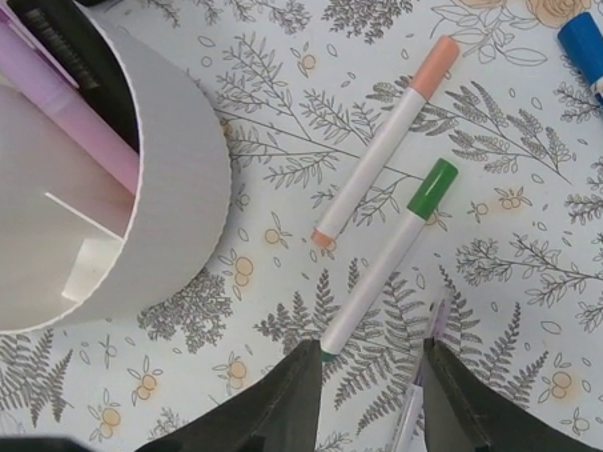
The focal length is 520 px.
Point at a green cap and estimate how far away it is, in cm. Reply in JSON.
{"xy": [423, 204], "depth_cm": 26.3}
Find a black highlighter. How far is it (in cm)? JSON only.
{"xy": [45, 8], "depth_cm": 19.0}
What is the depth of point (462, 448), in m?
0.081
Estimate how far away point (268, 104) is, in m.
0.289
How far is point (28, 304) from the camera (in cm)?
26.4
